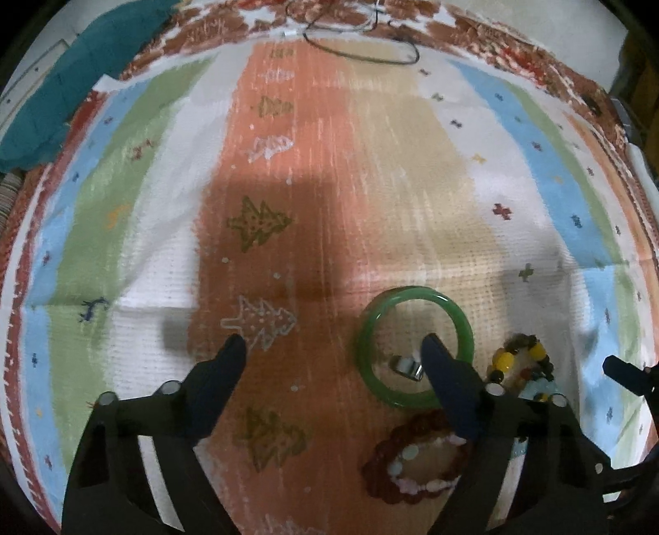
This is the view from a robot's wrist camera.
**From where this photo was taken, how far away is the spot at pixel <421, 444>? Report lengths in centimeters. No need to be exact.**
Its depth is about 12 cm.

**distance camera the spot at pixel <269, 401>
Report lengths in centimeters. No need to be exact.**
Approximately 12 cm.

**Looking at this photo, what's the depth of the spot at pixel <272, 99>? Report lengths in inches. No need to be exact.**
Roughly 8 in.

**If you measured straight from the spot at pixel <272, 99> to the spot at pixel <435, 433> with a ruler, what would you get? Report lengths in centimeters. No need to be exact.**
About 30 cm apart.

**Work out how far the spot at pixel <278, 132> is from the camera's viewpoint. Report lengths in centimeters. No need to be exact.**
That's 18 cm.

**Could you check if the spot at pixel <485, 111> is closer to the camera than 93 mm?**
No.

